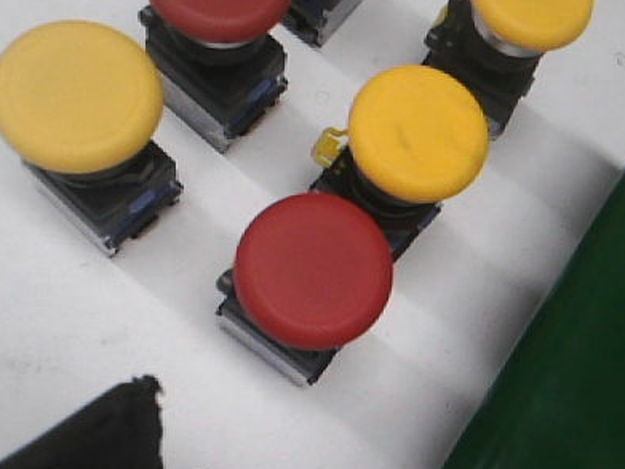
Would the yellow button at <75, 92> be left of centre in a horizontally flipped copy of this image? no
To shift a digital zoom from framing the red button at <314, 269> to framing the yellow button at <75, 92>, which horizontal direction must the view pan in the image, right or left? left
